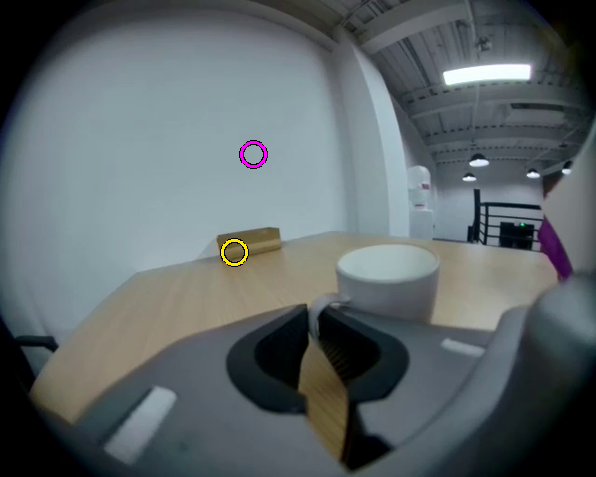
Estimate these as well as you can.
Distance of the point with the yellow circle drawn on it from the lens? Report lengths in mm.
~412 mm

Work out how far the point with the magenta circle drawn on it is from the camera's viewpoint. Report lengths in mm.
~537 mm

